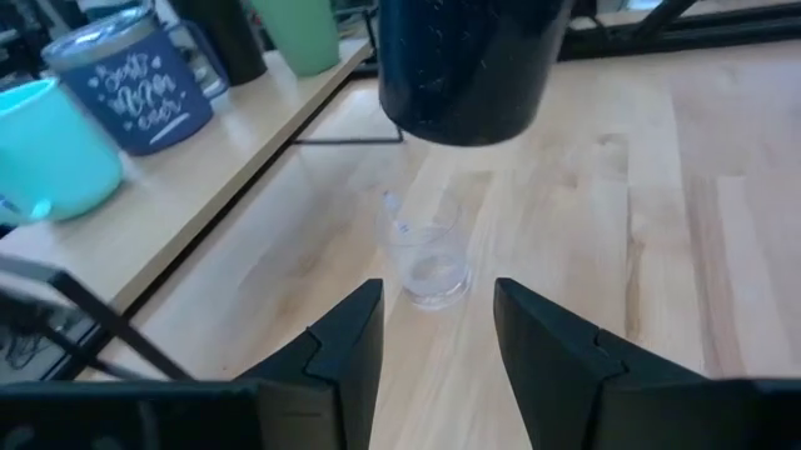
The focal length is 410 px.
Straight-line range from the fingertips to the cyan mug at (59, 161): 0.34 m.
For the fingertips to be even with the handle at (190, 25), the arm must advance 0.35 m.
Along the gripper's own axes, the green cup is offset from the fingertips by 0.12 m to the left, 0.11 m up and 0.35 m forward.
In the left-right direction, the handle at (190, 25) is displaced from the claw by 0.23 m to the left.
